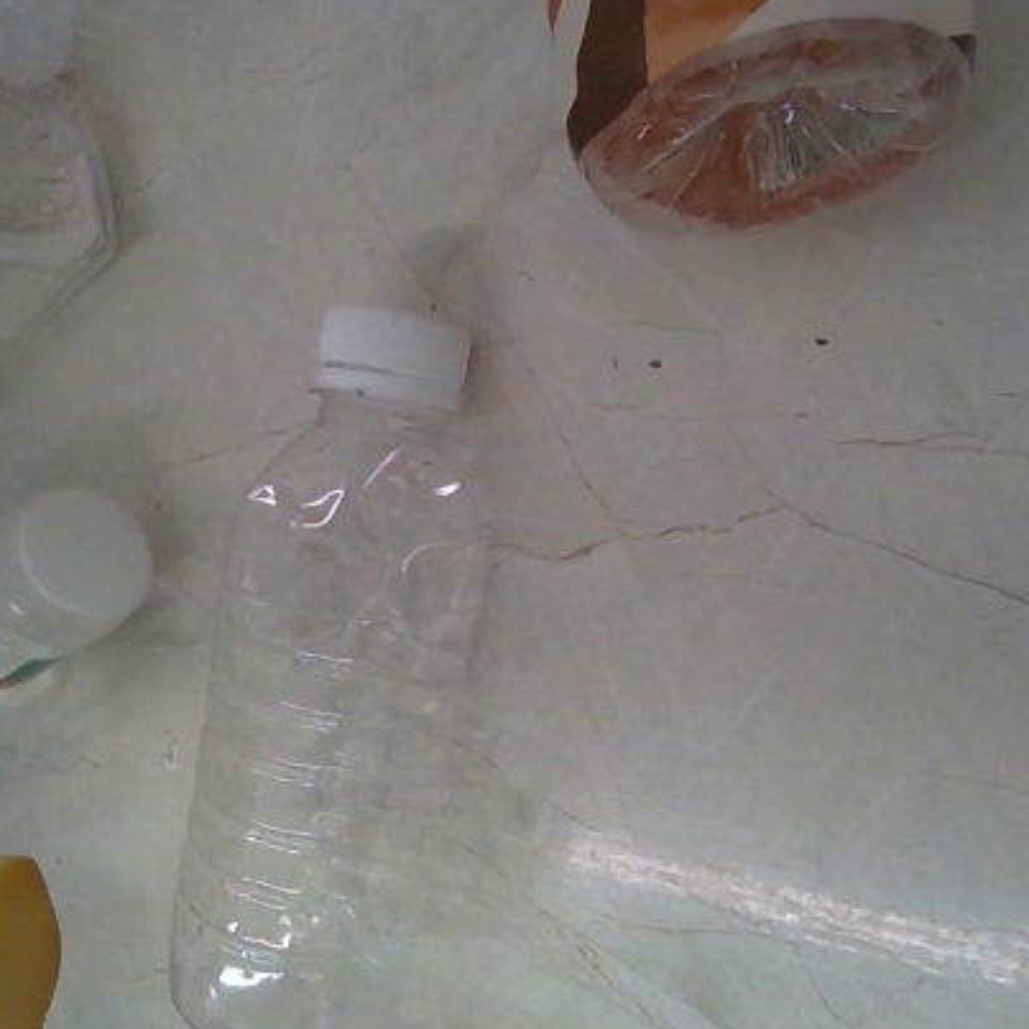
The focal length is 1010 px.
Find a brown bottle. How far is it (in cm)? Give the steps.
Position in the image: (762, 65)
Endpoints: (563, 70), (966, 70)
Size in pixels = 966 - 563 = 403 px
Real size ≈ 5.5 cm
Depth = focal length · real size / size in pixels = 1010 · 5.5 / 403 = 13.8 cm
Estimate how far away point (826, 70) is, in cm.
12.9
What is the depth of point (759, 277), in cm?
19.0
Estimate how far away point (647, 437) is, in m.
0.206
